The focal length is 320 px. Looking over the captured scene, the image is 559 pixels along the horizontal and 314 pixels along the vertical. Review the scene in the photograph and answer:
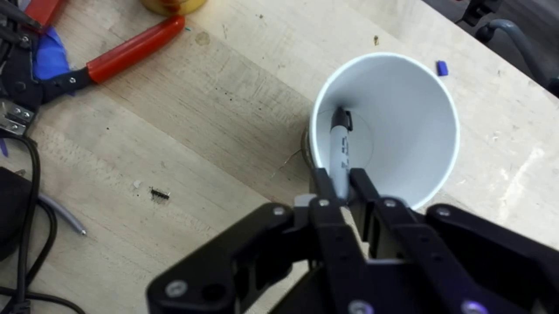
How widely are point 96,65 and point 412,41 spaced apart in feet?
0.888

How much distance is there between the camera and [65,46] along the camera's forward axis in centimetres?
26.4

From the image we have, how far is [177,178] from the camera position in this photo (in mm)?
271

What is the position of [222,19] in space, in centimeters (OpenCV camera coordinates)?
(-5.1, -11.9, 27.7)

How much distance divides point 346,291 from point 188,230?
0.221 metres

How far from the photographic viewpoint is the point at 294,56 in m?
0.282

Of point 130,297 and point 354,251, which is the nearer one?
point 354,251

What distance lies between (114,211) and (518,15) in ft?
5.359

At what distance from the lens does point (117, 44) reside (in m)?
0.268

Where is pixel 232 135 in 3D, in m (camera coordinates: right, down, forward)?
(-0.042, -0.019, 0.276)

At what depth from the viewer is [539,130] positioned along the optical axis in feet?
0.990

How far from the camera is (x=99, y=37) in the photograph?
0.876 ft

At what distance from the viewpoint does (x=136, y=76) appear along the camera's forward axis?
0.269 meters

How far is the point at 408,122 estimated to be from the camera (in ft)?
0.712

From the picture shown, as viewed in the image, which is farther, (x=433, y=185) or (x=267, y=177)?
(x=267, y=177)

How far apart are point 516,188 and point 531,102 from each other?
0.270 ft

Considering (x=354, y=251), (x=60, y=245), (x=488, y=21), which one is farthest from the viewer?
(x=488, y=21)

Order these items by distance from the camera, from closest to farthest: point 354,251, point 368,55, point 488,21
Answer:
1. point 354,251
2. point 368,55
3. point 488,21

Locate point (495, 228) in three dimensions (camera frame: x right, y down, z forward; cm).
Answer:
(7.4, 2.5, 11.1)

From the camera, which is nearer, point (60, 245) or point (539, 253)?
point (539, 253)

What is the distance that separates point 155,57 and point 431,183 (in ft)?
0.769

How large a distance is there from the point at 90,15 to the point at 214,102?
0.408 feet

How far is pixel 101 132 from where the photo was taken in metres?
0.266
